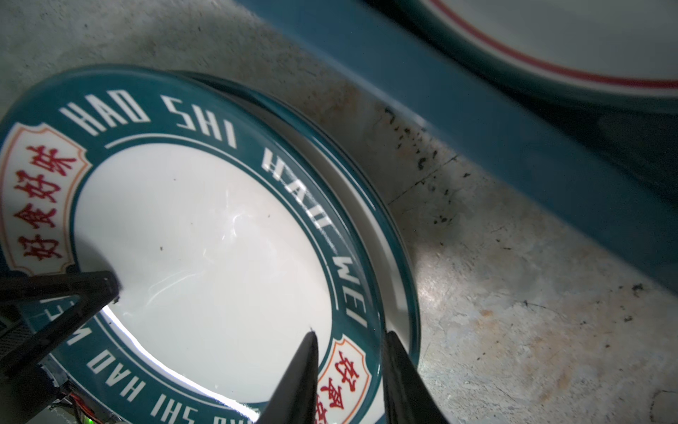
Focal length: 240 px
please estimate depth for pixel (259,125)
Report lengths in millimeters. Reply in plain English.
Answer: The camera is 81 millimetres from pixel (259,125).
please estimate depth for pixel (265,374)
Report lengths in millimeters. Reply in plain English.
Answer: The camera is 136 millimetres from pixel (265,374).
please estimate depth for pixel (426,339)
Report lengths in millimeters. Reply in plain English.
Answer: The camera is 130 millimetres from pixel (426,339).
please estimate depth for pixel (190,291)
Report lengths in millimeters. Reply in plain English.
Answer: The camera is 131 millimetres from pixel (190,291).
